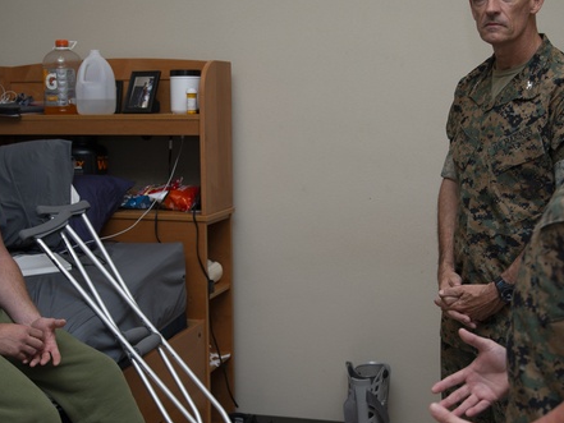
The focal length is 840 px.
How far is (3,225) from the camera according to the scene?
9.05 ft

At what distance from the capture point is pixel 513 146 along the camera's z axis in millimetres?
2044

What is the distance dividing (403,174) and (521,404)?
202cm

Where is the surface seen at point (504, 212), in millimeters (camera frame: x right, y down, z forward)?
(549, 4, 2062)

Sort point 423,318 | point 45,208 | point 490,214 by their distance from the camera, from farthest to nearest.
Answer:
point 423,318
point 45,208
point 490,214

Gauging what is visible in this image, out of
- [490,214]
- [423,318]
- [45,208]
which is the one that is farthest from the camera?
[423,318]

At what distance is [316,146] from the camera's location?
128 inches

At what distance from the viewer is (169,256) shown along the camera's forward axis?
9.34ft

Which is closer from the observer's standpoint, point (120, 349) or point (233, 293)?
point (120, 349)

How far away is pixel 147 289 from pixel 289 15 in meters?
1.22

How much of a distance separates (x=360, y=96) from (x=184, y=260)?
0.90m

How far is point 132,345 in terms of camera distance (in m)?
2.43

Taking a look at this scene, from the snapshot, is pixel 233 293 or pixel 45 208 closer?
pixel 45 208

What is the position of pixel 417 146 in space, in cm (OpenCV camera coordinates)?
(51, -24, 316)

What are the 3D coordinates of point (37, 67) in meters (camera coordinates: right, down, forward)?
(-0.97, -0.57, 3.41)

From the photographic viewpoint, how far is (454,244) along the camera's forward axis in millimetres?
2278

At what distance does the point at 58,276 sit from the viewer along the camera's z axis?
104 inches

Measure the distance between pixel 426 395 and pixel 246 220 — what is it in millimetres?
993

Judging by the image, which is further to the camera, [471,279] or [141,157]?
[141,157]

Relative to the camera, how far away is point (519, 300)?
4.02 ft

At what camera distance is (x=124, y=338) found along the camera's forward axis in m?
2.39

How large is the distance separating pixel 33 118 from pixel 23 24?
57 cm

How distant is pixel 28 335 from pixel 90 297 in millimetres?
413
